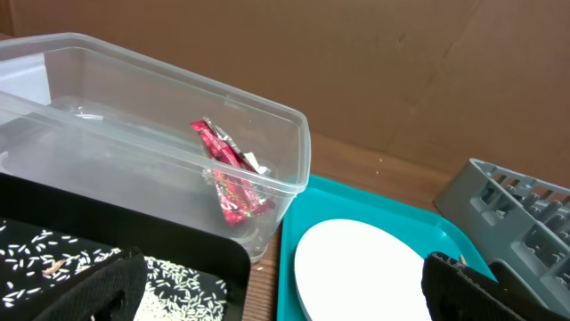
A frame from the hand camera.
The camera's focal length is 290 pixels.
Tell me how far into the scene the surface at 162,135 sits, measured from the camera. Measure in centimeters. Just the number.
41.0
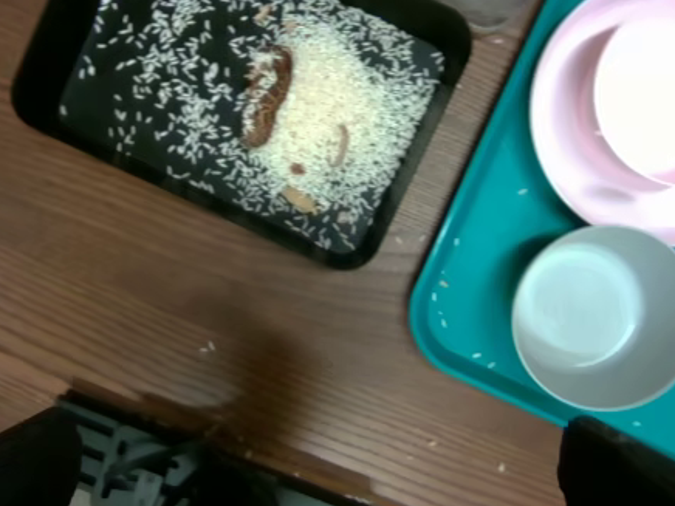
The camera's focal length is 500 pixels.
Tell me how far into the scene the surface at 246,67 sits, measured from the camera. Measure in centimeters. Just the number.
36.3
